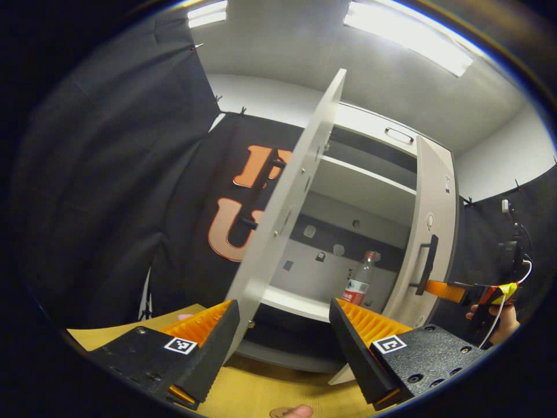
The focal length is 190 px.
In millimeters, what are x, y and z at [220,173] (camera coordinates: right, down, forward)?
(-337, -236, 1027)

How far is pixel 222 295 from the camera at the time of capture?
2.702 feet

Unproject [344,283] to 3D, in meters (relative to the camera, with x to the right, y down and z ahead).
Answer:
(0.259, 0.330, 0.642)

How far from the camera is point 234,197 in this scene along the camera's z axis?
972mm

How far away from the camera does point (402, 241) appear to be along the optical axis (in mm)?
668

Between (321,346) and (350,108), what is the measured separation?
1188 mm

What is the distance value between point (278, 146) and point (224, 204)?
20.83 inches

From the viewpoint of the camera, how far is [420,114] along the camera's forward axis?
1.179 metres

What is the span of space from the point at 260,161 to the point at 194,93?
64.1cm

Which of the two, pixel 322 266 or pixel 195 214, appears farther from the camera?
pixel 195 214

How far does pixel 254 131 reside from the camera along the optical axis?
116.9 cm

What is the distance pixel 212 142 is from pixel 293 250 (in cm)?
93.8

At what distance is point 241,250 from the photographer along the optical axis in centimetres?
88.4

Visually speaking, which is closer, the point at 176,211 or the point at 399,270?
the point at 399,270

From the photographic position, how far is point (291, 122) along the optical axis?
1.295 metres

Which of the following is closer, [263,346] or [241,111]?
[263,346]

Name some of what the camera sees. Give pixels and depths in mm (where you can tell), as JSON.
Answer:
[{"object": "yellow wooden table", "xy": [264, 389]}, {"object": "white cabinet", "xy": [362, 188], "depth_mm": 574}, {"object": "handle", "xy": [429, 261]}, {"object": "clear bottle", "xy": [360, 280]}]

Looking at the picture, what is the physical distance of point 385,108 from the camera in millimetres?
1390
